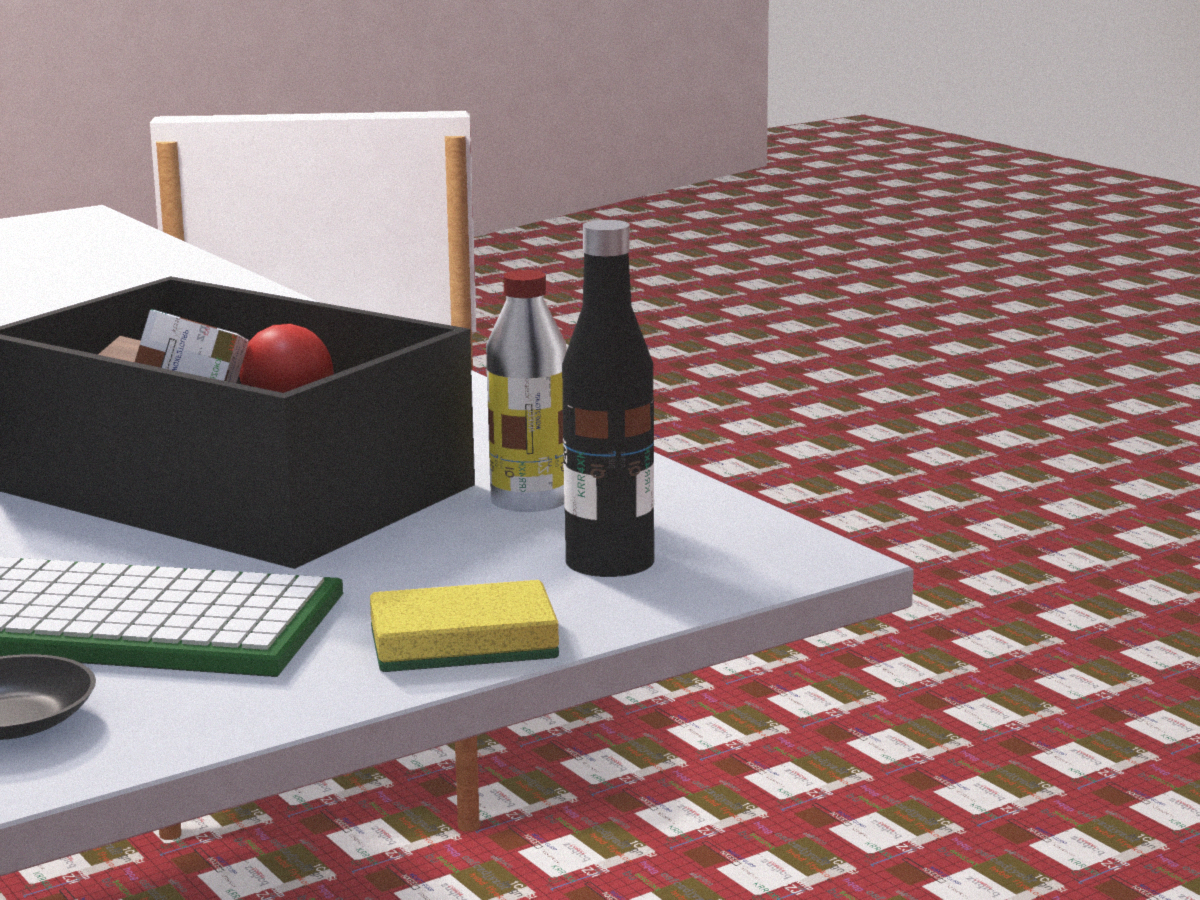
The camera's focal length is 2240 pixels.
In this picture, how far from the camera is the box near (191, 347) (meters)? Number only.
1.58
What's the range from the camera to the bottle near (608, 418) (meters)? Number only.
1.45
Which one is closer to the lens, the spot at pixel (54, 712) or the spot at pixel (35, 226), in this image?
spot at pixel (54, 712)
How much distance separates the camera from the sponge near (463, 625) (meters)? Number only.
1.34
For the log: distance between the spot at pixel (227, 633) and the spot at pixel (39, 617) (meters)? Number only.
0.12
Give me the depth of the spot at pixel (747, 722). Measure in meters. Number only.
3.14
what is distance of the spot at pixel (317, 486) to the camera
Measure in meters. Number only.
1.51
Who's closer to the camera, the spot at pixel (39, 617) or the spot at pixel (36, 893)?
spot at pixel (39, 617)
